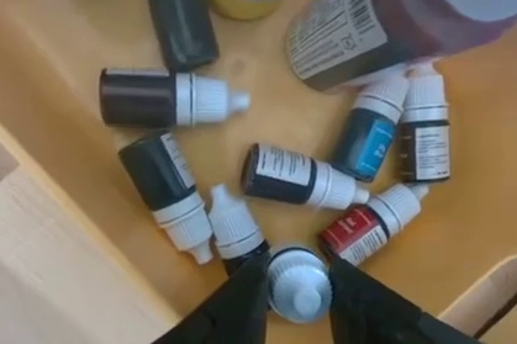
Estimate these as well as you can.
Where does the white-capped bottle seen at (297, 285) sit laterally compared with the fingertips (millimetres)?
2 mm left

